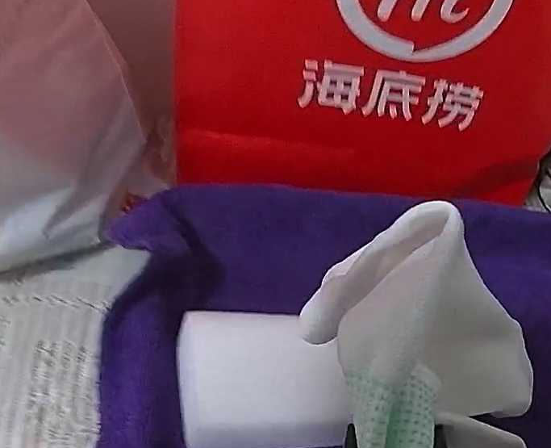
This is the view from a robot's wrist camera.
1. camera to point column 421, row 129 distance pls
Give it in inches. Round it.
10 in
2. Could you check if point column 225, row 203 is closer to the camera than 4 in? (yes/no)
no
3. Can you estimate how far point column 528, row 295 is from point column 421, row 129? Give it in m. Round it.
0.12 m
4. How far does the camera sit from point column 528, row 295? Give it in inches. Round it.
11 in
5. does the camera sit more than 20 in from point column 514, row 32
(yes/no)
no
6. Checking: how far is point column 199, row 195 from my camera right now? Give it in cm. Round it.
26 cm
